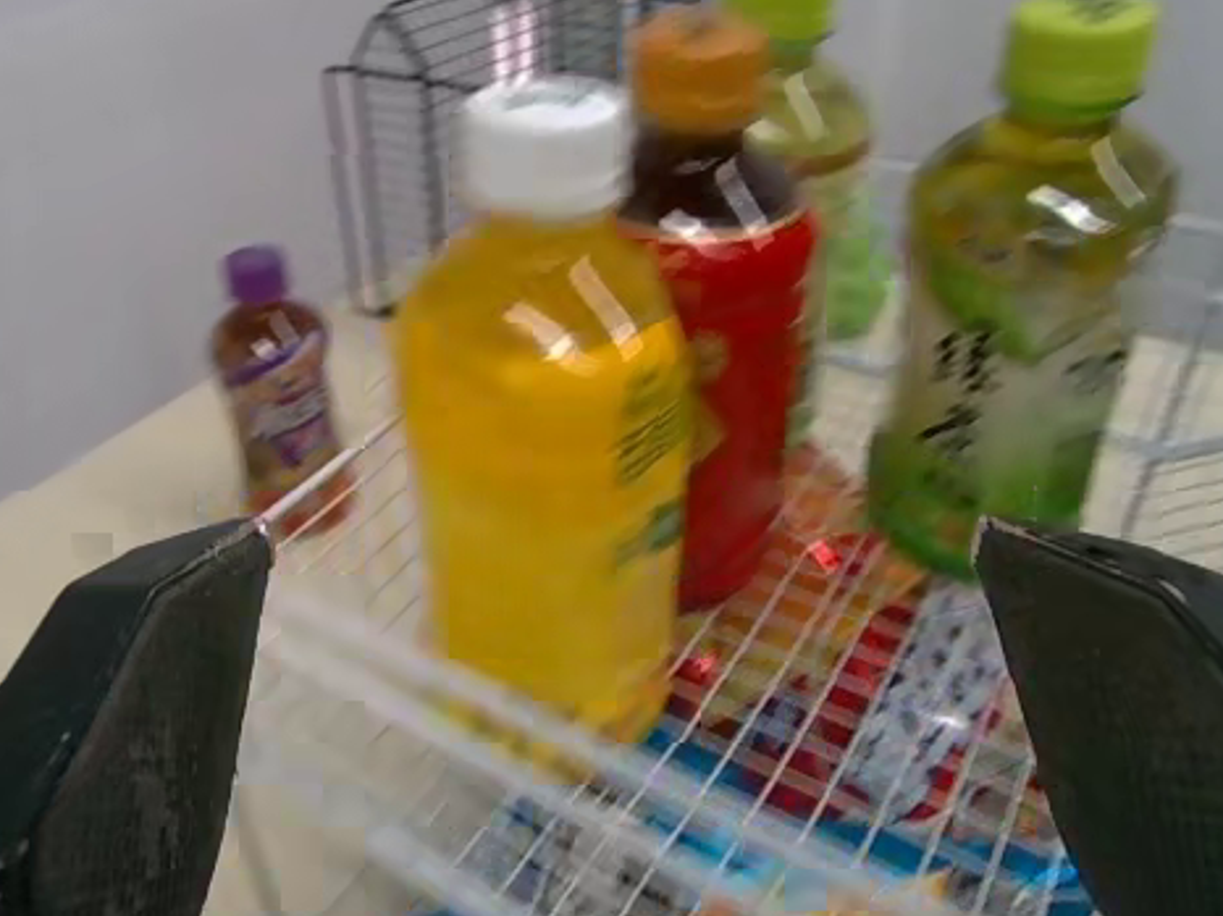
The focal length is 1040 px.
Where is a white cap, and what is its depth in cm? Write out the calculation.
Location: (547, 140)
Edge pixels: (460, 146), (628, 146)
Size in pixels = 628 − 460 = 168 px
True size ≈ 3.0 cm
Depth = focal length × true size / size in pixels = 1040 × 3.0 / 168 = 18.6 cm
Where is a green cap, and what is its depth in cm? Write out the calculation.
Location: (1077, 48)
Edge pixels: (1008, 35), (1145, 58)
Size in pixels = √((1145 − 1008)² + (58 − 35)²) = 139 px
True size ≈ 2.8 cm
Depth = focal length × true size / size in pixels = 1040 × 2.8 / 139 = 20.9 cm
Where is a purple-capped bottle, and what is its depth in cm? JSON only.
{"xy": [274, 337], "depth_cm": 50.5}
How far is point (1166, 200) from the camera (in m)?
0.24
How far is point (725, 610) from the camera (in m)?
0.33
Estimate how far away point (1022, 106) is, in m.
0.23
